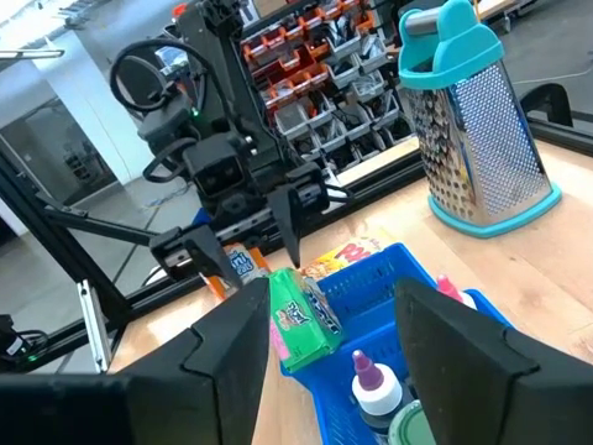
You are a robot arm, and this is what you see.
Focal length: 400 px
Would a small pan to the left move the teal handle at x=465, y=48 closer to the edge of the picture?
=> yes
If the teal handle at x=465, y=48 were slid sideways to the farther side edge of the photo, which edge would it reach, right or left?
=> left
